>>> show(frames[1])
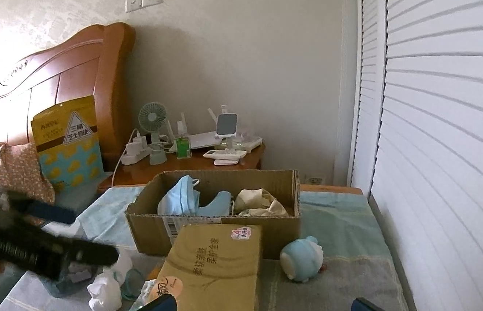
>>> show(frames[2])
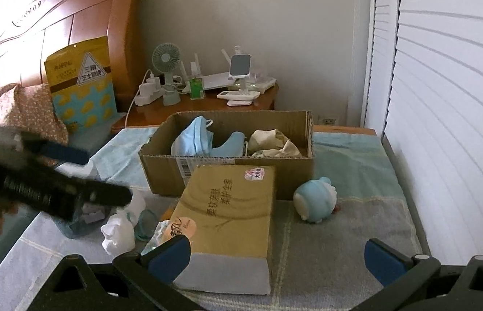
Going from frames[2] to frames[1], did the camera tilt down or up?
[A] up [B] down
A
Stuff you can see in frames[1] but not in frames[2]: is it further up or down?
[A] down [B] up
B
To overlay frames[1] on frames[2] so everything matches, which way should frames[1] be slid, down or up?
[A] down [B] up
B
